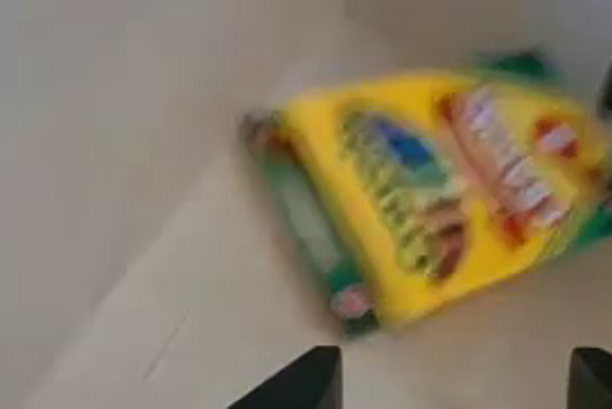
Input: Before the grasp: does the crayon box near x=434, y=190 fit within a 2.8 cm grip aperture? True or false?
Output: false
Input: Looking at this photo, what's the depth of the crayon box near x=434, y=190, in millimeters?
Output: Looks like 201 mm.
